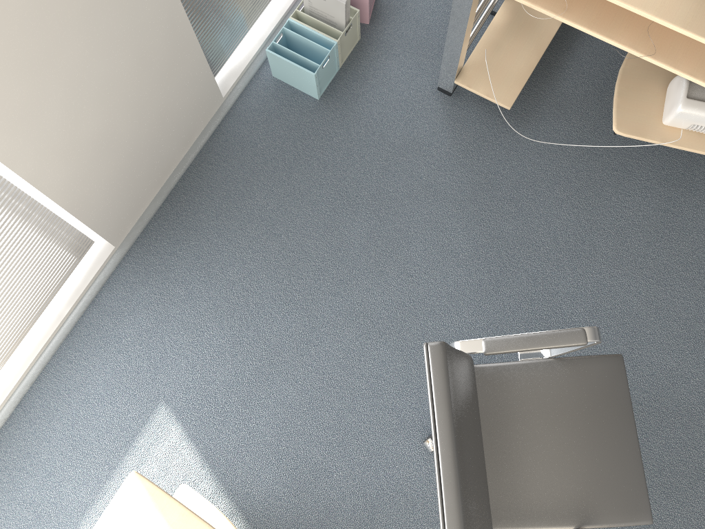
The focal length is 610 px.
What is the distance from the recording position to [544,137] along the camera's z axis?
2.65 metres

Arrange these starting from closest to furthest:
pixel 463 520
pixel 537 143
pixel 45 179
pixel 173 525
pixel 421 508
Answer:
pixel 463 520 → pixel 173 525 → pixel 45 179 → pixel 421 508 → pixel 537 143

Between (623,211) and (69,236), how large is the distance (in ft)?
7.28

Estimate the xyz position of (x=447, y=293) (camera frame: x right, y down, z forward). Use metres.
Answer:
(0.39, 0.12, 2.47)

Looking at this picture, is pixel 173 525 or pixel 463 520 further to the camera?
pixel 173 525

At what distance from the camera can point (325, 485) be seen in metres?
2.29

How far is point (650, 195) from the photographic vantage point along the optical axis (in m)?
2.56

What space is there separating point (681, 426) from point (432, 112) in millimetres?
1606

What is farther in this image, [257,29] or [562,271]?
[257,29]

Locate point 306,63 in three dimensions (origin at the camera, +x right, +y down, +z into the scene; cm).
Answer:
(-20, -86, 261)

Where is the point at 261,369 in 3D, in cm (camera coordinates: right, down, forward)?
(-36, 42, 241)

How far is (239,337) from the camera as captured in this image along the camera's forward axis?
8.05 ft

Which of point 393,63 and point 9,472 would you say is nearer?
point 9,472

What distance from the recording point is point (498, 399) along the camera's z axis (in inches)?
73.3

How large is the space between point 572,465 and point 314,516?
3.23ft

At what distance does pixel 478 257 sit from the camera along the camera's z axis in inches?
98.8

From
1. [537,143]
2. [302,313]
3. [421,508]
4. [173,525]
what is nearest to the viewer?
[173,525]

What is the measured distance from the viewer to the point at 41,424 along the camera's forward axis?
7.82 ft

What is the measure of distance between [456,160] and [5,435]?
2.13 m

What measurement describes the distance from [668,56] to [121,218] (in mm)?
2046

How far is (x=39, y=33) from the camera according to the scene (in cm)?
164

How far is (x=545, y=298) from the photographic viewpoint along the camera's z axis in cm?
245

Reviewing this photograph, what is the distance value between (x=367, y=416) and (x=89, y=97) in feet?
4.88
